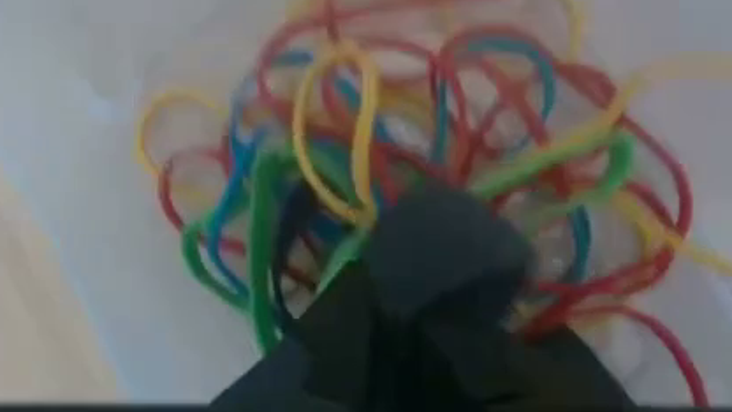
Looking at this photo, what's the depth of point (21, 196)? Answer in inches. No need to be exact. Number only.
7

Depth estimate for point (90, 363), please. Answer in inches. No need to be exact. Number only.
7

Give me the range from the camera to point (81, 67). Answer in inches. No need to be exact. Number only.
7

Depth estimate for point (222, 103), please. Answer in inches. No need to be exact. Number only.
6

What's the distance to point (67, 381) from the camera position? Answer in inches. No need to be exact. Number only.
7

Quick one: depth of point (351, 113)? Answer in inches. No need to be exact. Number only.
6

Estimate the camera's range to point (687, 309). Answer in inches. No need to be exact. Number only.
6

